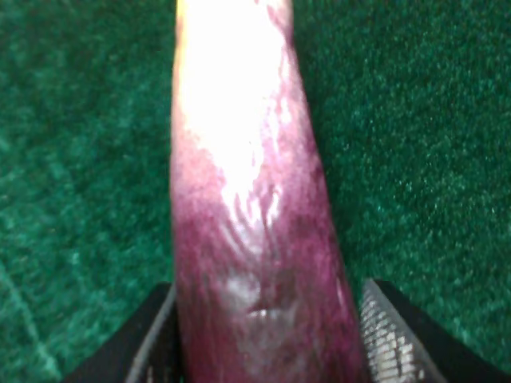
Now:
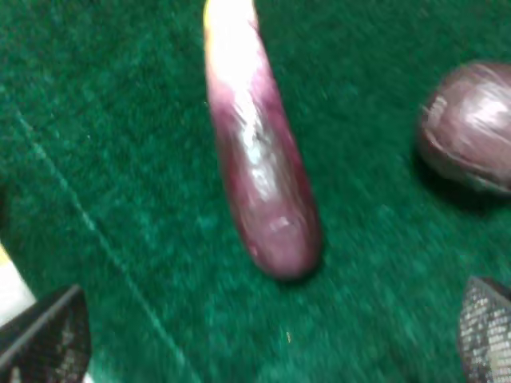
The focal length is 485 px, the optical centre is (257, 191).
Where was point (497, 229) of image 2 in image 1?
out of view
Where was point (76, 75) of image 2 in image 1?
[40, 140]
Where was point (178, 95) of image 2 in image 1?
hidden
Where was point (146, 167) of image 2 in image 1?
[131, 281]
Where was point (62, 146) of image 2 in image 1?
[16, 241]
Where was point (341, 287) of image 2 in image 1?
out of view
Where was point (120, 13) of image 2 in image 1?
[105, 55]
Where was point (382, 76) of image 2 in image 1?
[508, 161]
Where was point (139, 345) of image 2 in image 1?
out of view
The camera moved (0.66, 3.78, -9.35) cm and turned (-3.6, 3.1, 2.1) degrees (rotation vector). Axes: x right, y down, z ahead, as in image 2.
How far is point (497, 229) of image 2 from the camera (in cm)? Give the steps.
In image 1: out of view, so can't triangulate
Estimated depth ≈ 25.3 cm
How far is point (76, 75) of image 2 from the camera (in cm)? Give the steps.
In image 1: (40, 140)
Lens distortion: small
With the camera's turn undone = (40, 140) rotated by (3.6, -3.1, -2.1) degrees = (3, 116)
Disparity in x = 3 − 76 = -73 px
Pixels from centre = 3 − 257 = -254 px
Depth = (focal length × move right − pixels from centre × move ahead) ÷ disparity = (485 × 0.66 − (-254) × (-9.35)) ÷ (-73) = (320.1 − 2374.9) ÷ (-73) = -2054.8 ÷ (-73) = 28.1 cm
